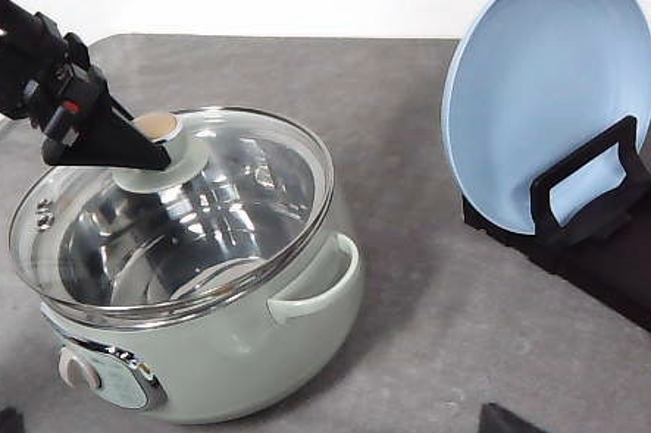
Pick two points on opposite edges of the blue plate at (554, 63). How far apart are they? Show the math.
Real size ≈ 19.2 cm
Edges: (451, 165), (642, 13)
Size in the image = √((642 - 451)² + (165 - 13)²) = 244 px
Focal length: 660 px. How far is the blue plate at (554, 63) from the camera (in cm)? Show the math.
Distance from the camera = focal length × real size / size in the image = 660 × 19.2 / 244 = 51.9 cm
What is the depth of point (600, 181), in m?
0.54
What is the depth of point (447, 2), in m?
0.78
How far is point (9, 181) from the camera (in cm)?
86.7
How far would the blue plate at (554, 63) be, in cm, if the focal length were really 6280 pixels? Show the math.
Distance from the camera = focal length × real size / size in the image = 6280 × 19.2 / 244 = 494.2 cm
